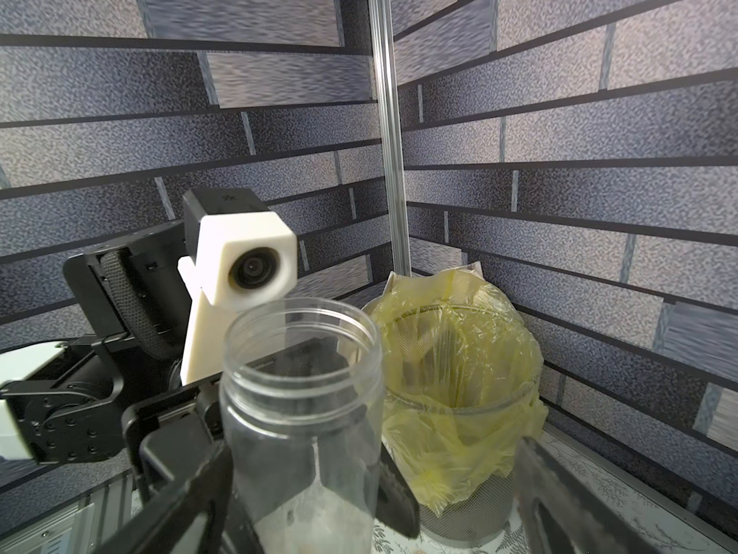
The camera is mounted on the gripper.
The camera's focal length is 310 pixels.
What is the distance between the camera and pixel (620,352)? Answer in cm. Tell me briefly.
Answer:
The camera sees pixel (620,352) at a depth of 50.7 centimetres.
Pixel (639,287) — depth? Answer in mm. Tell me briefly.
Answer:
The range from the camera to pixel (639,287) is 461 millimetres.
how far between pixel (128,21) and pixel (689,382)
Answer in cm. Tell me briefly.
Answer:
The estimated distance from pixel (689,382) to pixel (128,21) is 96.4 centimetres.
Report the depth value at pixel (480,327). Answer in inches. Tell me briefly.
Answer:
Measured from the camera, pixel (480,327) is 20.2 inches away.
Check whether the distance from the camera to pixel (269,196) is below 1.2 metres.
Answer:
yes
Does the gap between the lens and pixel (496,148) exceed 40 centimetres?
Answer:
yes
